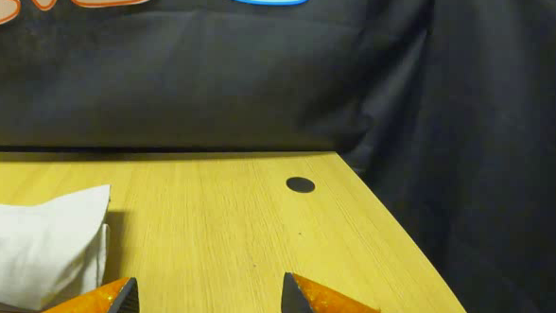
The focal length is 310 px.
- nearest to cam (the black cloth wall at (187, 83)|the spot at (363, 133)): The black cloth wall at (187, 83)
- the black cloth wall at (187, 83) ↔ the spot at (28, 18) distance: 34.9 centimetres
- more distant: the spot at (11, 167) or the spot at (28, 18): The spot at (11, 167)
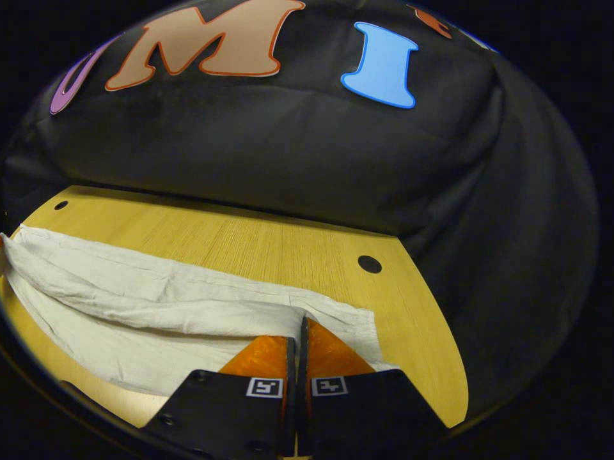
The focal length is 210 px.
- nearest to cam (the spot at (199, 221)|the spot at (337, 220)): The spot at (199, 221)
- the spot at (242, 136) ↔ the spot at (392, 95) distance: 29.0 centimetres
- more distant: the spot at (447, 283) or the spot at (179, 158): The spot at (447, 283)
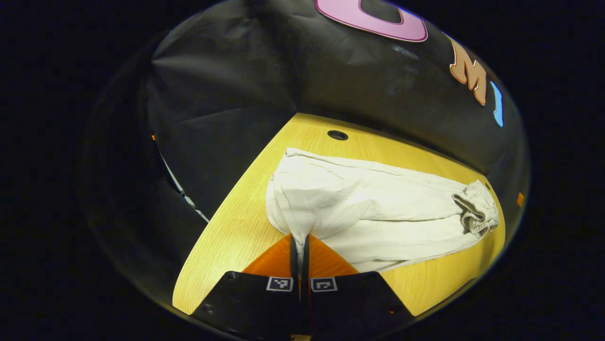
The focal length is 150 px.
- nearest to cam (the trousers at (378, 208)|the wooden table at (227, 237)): The wooden table
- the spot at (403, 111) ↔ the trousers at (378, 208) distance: 33.3 centimetres
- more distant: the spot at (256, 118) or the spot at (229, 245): The spot at (256, 118)
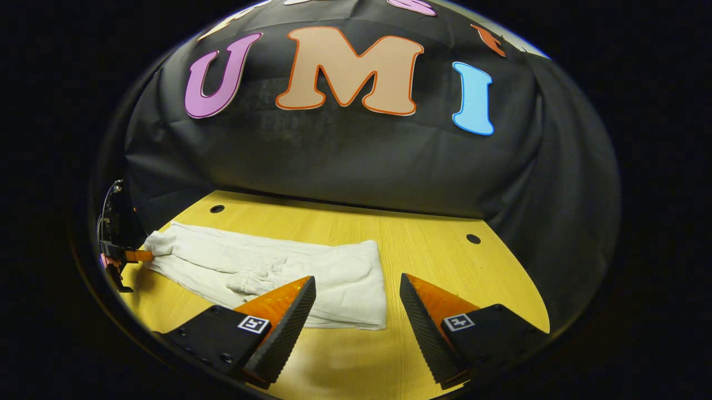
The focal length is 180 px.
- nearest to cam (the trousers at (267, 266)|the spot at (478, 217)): The trousers at (267, 266)
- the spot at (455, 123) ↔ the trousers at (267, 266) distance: 63.7 centimetres
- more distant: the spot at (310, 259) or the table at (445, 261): The table at (445, 261)
